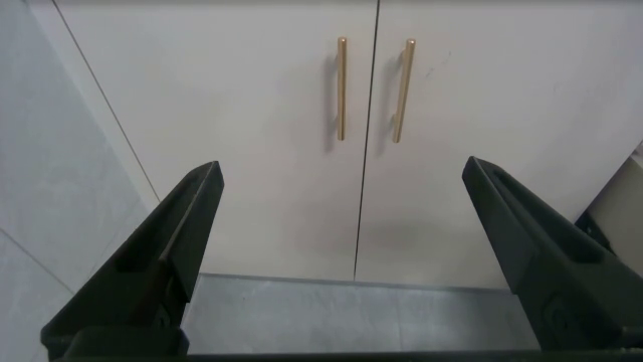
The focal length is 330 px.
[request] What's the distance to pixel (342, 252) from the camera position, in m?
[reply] 0.698 meters
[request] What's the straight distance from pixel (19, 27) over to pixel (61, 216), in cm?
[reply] 24.3 centimeters
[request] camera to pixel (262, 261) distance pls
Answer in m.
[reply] 0.739 meters
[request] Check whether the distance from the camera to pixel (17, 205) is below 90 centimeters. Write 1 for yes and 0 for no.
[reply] 1
